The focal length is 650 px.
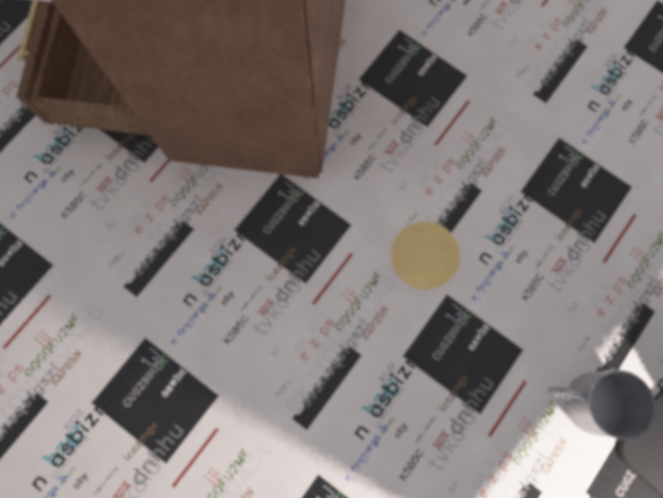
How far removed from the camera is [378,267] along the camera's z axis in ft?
2.93

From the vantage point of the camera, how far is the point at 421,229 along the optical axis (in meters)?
0.90

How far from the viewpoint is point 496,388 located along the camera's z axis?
85.4 centimetres

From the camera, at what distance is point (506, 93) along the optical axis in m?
0.95

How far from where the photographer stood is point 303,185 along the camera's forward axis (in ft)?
3.03

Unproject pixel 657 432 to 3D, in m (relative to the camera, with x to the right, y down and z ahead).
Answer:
(0.426, 0.239, 0.827)

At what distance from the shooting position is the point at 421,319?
877 millimetres

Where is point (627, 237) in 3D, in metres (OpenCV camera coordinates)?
(0.421, -0.017, 0.897)

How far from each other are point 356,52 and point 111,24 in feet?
1.50

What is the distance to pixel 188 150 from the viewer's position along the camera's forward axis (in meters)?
0.88

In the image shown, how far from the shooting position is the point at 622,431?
0.80m
